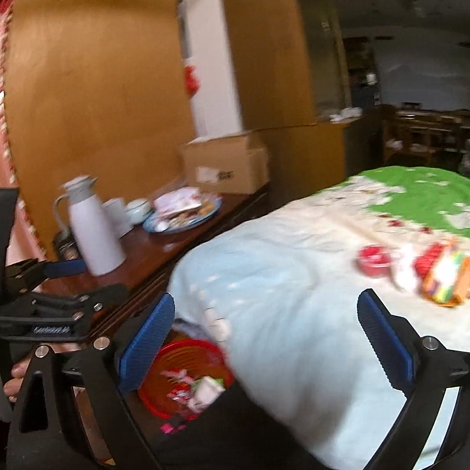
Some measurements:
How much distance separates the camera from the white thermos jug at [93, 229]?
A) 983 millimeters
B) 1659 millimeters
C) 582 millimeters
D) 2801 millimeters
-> C
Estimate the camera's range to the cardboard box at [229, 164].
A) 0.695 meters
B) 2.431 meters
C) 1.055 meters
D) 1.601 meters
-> C
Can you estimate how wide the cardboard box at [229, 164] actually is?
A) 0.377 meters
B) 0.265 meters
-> B
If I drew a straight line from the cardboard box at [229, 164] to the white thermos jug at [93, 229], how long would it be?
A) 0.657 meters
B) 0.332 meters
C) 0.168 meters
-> A
